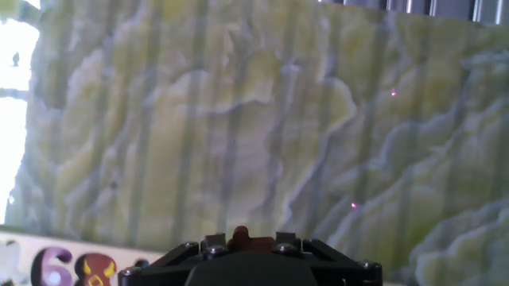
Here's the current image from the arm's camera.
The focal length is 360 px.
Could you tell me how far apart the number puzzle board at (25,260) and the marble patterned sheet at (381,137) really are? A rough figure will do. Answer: 0.34 metres
